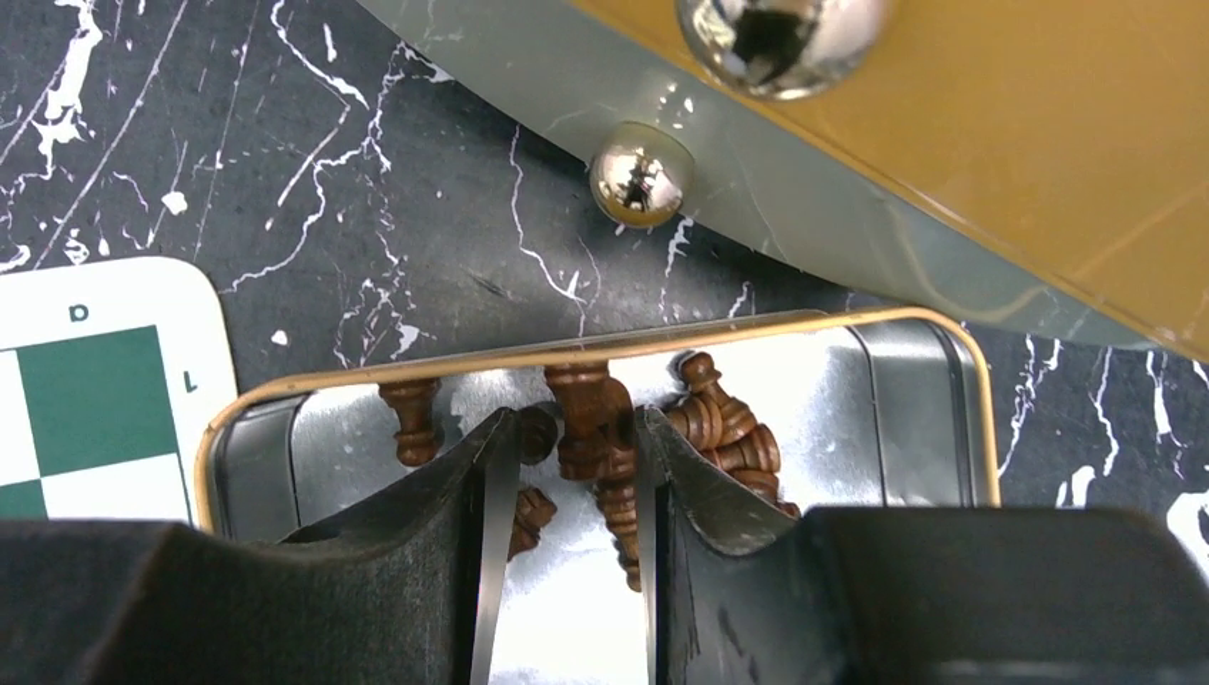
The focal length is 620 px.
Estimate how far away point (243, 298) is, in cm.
18.0
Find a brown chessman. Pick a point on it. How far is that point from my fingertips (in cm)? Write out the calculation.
Where the fingertips would meet: pixel (572, 422), depth ≈ 14.9 cm
Brown chessman: pixel (535, 507), depth ≈ 17.7 cm
Forward = object depth - fingertip depth = 17.7 - 14.9 = 2.8 cm
Right of the fingertips ≈ -1.2 cm
Down from the fingertips ≈ 2.8 cm
Total distance = sqrt(forward^2 + right^2 + down^2) = sqrt(2.8^2 + (-1.2)^2 + 2.8^2) = 4.1 cm
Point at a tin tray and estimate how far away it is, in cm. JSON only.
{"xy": [863, 384], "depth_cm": 20.1}
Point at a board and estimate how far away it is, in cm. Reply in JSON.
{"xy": [114, 350], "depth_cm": 17.4}
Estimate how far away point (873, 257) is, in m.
0.137
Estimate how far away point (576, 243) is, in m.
0.193
